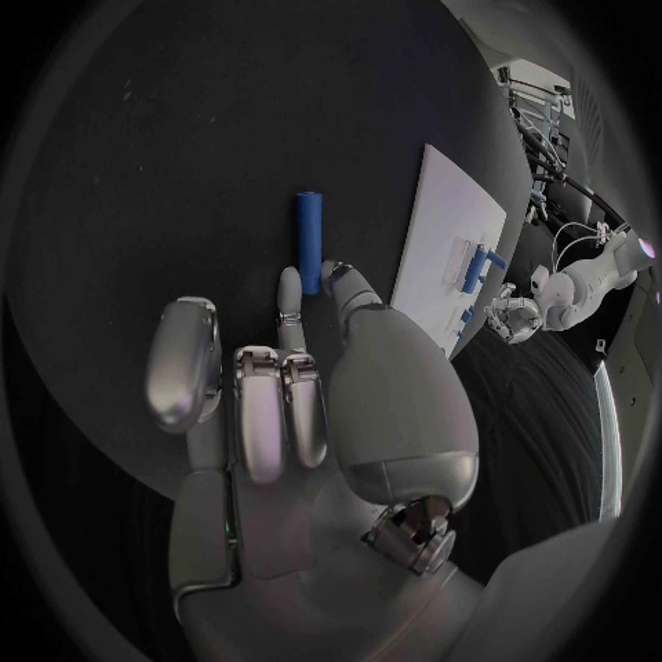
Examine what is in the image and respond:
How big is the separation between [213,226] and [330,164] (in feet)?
0.242

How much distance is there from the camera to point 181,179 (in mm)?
63

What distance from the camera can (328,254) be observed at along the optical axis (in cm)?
12.8

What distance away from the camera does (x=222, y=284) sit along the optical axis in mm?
101

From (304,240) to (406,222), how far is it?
4.04 inches

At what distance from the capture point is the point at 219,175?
0.237 ft

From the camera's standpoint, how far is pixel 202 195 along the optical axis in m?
0.072

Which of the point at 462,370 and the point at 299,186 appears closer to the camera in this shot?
the point at 299,186

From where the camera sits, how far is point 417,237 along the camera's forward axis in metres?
0.159

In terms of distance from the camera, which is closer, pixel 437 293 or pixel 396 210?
pixel 396 210

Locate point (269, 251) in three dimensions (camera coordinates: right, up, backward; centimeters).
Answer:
(-3.4, 3.9, -10.7)

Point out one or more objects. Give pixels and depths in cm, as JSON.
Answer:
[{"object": "blue peg", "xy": [308, 242], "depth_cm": 10.4}]

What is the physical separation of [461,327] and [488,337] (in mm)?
1257

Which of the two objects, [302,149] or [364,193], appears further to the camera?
[364,193]

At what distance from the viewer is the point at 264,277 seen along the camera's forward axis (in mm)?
113

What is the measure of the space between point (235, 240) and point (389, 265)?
0.435 ft

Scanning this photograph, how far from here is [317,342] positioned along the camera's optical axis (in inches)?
6.57

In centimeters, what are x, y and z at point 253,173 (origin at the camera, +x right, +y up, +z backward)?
(-3.8, 6.6, -8.0)
